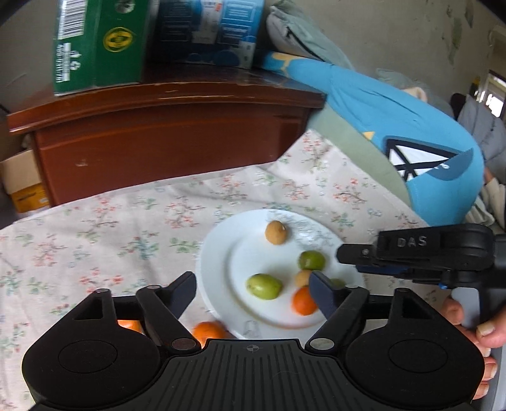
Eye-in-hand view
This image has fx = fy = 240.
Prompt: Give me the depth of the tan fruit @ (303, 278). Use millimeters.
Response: 248 millimeters

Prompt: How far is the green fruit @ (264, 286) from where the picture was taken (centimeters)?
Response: 22.9 centimeters

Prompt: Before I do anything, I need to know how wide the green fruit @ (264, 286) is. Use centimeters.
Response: 3.6 centimeters

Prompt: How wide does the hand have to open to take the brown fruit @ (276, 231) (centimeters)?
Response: 3.2 centimeters

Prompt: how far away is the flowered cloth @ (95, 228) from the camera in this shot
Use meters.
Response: 0.265 meters

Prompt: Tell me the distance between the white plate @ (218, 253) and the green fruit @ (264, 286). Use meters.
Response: 0.071 meters

